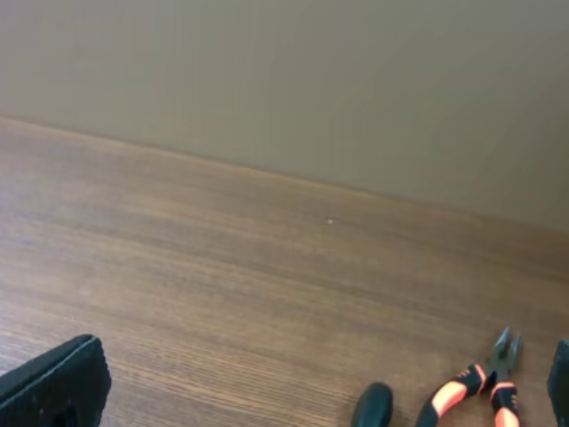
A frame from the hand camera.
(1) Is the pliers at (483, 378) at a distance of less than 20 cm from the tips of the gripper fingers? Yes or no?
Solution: No.
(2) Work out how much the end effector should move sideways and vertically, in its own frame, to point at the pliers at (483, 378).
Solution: Right by 11.4 cm; down by 19.3 cm.
